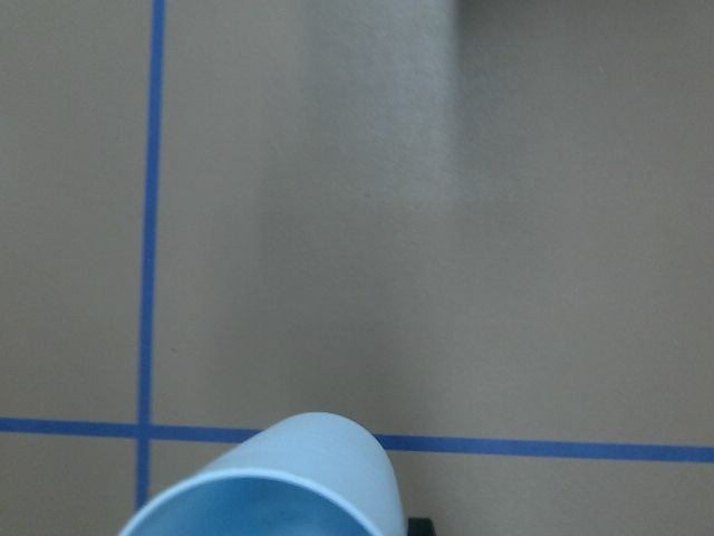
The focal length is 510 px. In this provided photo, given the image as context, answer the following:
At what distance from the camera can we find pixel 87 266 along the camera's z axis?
36.7cm

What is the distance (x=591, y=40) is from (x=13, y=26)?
1.363 feet

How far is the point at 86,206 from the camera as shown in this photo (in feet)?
1.211

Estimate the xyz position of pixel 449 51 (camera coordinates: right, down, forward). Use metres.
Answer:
(0.062, -0.145, 0.349)

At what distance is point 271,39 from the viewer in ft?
1.188

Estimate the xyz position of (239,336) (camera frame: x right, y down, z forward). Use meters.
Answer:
(-0.081, 0.048, 0.353)

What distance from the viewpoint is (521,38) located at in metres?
0.345

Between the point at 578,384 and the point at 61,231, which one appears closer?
the point at 578,384

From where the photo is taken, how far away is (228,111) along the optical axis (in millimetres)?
363

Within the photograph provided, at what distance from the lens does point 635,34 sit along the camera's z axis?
1.107 ft

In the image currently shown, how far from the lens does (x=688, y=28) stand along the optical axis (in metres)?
0.334

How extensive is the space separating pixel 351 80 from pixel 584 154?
16.3cm

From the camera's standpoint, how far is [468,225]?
0.342 m

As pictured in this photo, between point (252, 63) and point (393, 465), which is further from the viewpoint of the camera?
point (252, 63)

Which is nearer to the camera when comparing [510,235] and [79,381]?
[510,235]

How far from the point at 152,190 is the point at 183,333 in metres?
0.104

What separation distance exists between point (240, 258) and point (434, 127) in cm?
16.0

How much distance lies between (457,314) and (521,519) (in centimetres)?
13.6

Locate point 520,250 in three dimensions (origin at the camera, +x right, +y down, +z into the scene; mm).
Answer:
(107, -10, 338)

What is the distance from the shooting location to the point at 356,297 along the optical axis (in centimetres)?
34.7

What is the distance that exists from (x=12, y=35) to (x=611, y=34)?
42.8 centimetres
